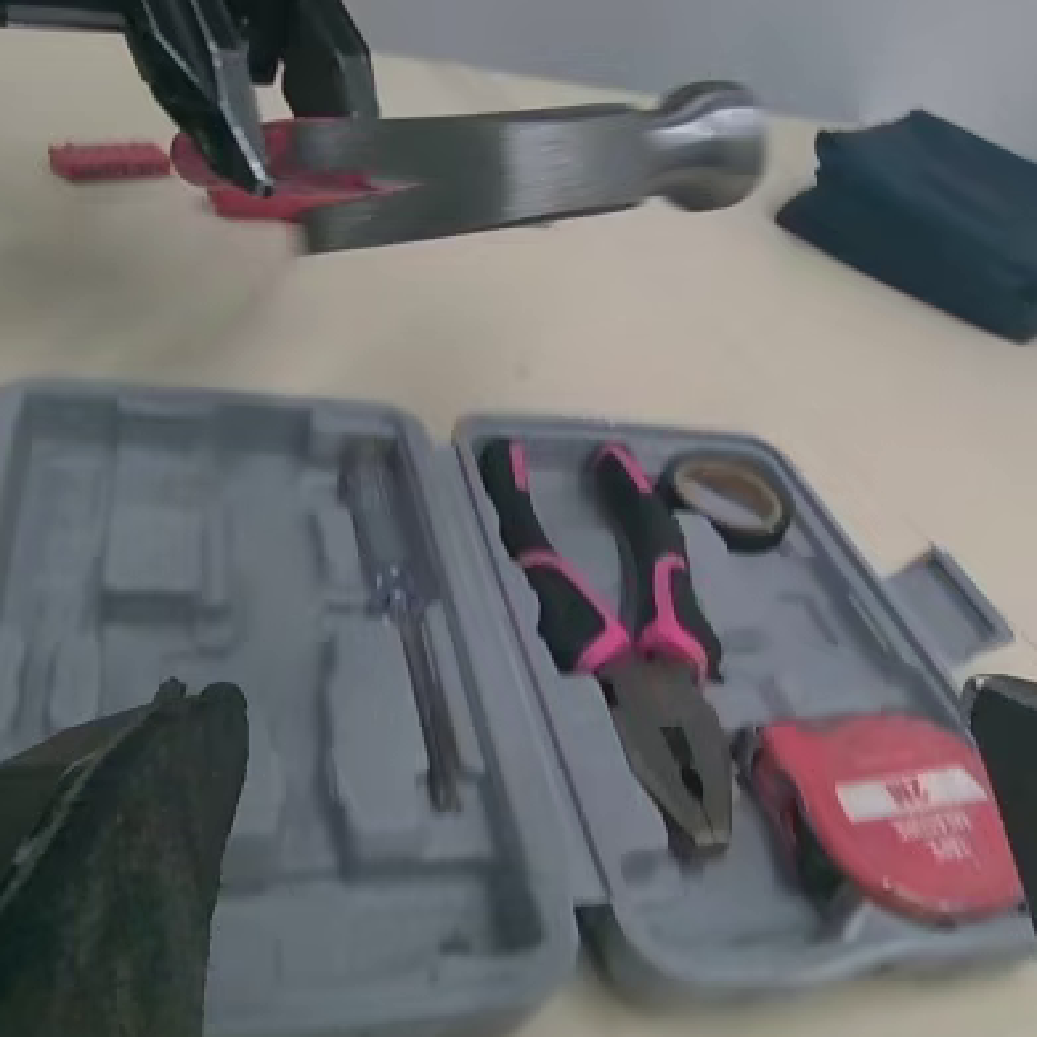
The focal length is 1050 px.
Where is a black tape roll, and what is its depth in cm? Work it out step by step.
Position in the image: (728, 486)
Opposite edges: (680, 456), (784, 533)
Apparent span = √((784 - 680)² + (533 - 456)²) = 129 px
True span ≈ 4.4 cm
Depth = focal length × true span / apparent span = 1050 × 4.4 / 129 = 35.8 cm
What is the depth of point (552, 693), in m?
0.25
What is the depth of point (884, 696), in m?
0.28
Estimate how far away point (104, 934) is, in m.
0.07
